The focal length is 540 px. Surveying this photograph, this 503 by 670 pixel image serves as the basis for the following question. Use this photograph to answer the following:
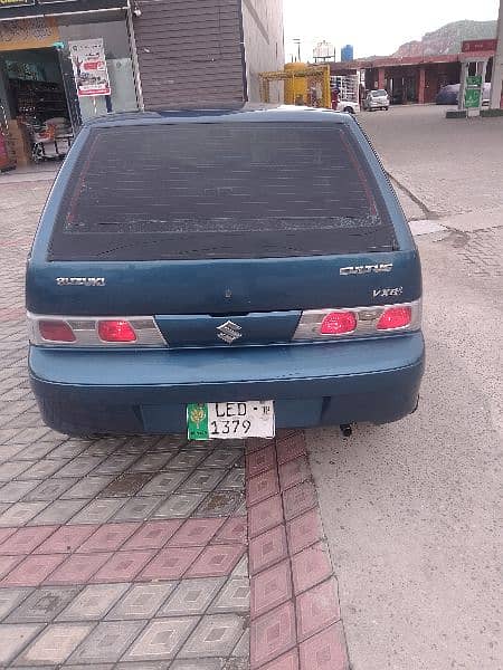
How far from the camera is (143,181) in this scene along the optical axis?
8.33ft

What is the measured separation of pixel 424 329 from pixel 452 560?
250 centimetres

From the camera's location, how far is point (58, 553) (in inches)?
93.3

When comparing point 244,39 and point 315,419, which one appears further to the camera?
point 244,39

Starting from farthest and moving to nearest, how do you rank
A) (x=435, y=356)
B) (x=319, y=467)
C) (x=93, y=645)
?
(x=435, y=356)
(x=319, y=467)
(x=93, y=645)

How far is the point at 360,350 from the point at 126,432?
3.64 ft

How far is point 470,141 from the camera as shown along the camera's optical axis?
17.0 m

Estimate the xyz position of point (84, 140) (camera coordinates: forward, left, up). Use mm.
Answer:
(2646, 812, 948)

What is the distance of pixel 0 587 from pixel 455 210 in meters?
8.18

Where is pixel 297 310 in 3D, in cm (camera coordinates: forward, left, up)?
(230, -20, 10)

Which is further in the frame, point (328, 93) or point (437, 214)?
point (328, 93)

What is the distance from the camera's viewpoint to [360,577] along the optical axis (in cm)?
218

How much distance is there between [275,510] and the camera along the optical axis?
2547mm

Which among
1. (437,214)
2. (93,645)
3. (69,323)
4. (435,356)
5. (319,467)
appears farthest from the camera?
(437,214)

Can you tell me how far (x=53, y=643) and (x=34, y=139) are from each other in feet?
62.1

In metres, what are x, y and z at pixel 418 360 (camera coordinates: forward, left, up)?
(2.42, -0.74, -0.11)

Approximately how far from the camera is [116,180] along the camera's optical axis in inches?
99.7

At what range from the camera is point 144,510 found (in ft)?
8.54

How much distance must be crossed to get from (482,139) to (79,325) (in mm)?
18253

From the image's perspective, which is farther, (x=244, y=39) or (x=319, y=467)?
(x=244, y=39)

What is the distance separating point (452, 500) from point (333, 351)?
958mm

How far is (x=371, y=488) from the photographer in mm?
2697

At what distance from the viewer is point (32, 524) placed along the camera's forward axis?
8.37 ft
